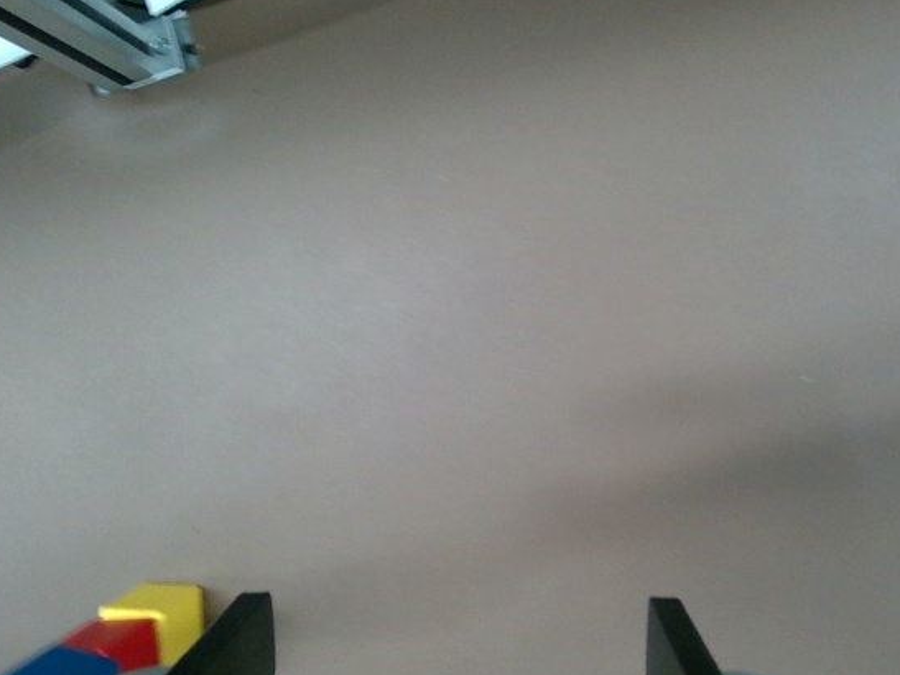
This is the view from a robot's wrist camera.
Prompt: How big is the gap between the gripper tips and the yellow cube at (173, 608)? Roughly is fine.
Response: 40 centimetres.

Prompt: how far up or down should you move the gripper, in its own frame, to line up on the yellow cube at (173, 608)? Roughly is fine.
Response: Down: 14 centimetres.

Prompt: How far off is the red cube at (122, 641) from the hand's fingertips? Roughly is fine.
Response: 38 centimetres.

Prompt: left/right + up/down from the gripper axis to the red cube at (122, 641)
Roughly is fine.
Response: Left: 25 centimetres, down: 15 centimetres.

